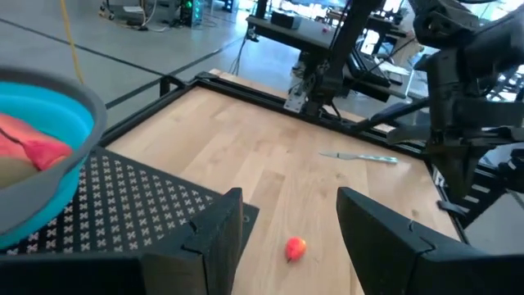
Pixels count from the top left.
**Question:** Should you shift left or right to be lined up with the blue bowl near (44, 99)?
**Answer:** left

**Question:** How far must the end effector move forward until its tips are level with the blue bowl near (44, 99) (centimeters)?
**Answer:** 17

